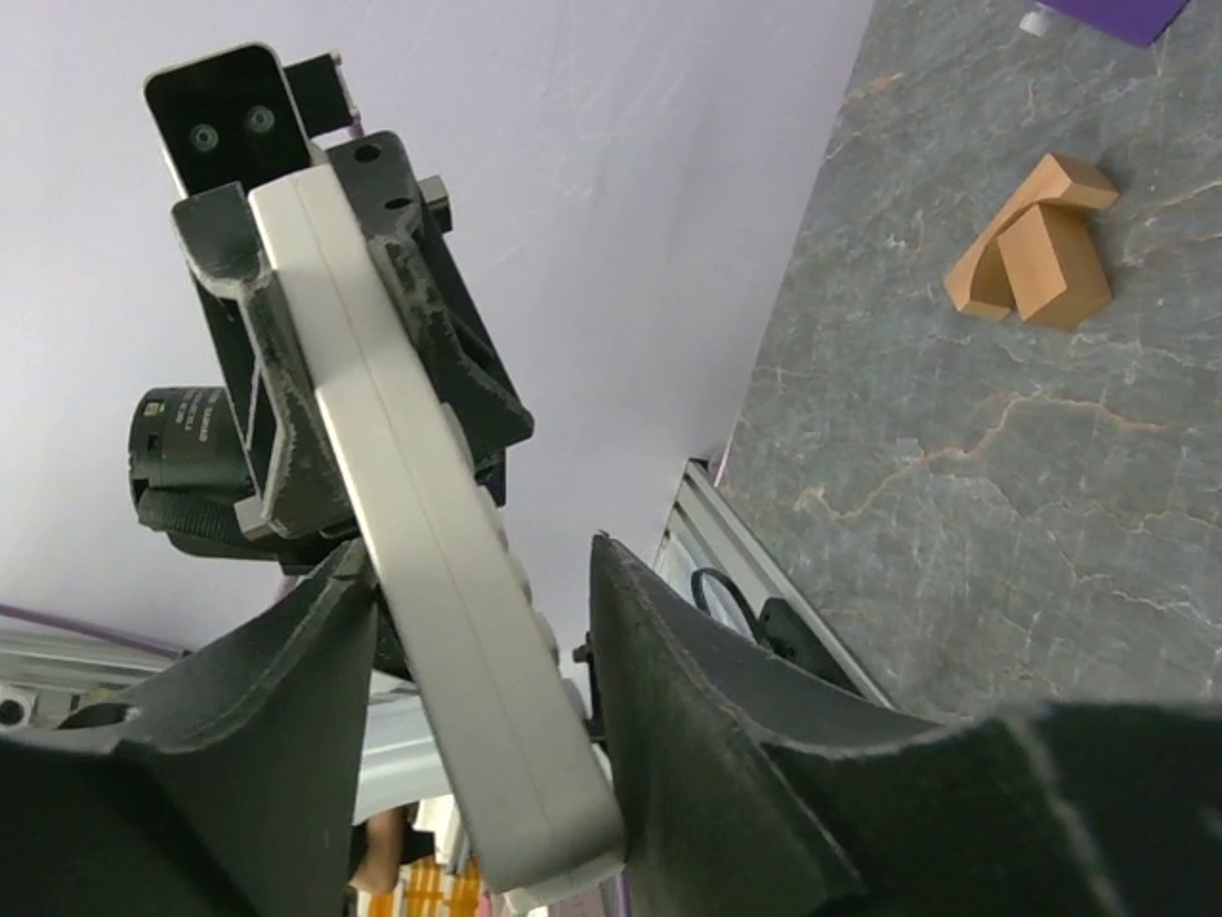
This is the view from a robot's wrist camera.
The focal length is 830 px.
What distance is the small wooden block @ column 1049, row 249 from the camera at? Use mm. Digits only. 357
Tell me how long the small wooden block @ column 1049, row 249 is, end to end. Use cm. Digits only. 5.6
